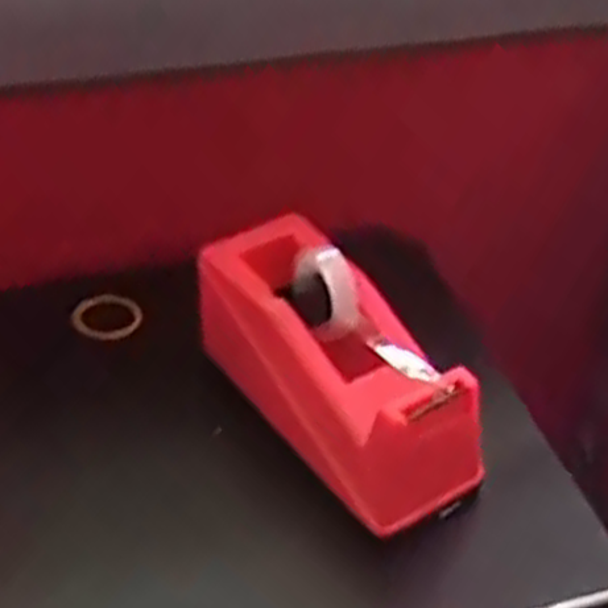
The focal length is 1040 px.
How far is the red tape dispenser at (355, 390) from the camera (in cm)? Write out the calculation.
Opposite edges: (220, 239), (463, 497)
Real span ≈ 15.8 cm
Span in the image = sqrt((463 - 220)^2 + (497 - 239)^2) = 354 px
Depth = focal length * real span / span in the image = 1040 * 15.8 / 354 = 46.4 cm
